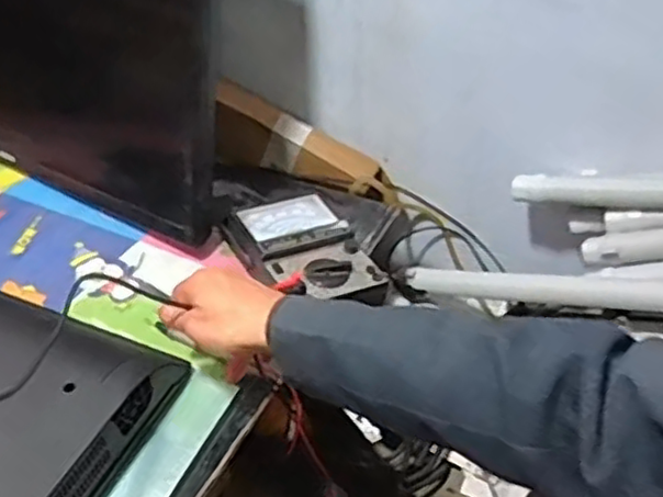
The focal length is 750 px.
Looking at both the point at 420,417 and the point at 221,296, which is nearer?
the point at 420,417

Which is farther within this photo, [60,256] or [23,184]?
[23,184]

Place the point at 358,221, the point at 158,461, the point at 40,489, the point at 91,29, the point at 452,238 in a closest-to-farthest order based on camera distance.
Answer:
the point at 40,489
the point at 158,461
the point at 358,221
the point at 452,238
the point at 91,29

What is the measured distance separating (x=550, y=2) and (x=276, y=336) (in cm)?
50.4

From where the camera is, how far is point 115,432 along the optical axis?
1.956 feet

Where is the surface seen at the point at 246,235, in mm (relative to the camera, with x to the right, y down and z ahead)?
(-92, -13, 786)

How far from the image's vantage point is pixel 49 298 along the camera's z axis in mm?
766

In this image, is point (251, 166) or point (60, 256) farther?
point (251, 166)

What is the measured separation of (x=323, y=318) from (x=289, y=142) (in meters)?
0.426

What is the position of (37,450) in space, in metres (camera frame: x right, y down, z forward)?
(-0.240, 0.165, 0.581)

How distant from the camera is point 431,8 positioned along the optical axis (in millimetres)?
859

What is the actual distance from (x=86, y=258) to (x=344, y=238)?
0.288 m

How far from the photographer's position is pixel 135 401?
2.021ft

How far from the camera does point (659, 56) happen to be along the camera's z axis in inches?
34.65

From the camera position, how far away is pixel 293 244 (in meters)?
0.768

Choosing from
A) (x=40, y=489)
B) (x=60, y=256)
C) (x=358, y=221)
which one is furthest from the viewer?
(x=358, y=221)

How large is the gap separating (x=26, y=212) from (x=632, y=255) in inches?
27.18

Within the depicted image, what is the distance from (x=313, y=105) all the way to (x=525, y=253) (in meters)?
0.332

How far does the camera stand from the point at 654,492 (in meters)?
0.398

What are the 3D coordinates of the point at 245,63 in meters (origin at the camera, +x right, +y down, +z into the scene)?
(-0.110, -0.229, 0.944)

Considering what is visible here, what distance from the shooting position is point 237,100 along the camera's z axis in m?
0.923

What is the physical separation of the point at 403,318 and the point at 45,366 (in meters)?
0.313

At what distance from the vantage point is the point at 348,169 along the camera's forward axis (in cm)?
92.0
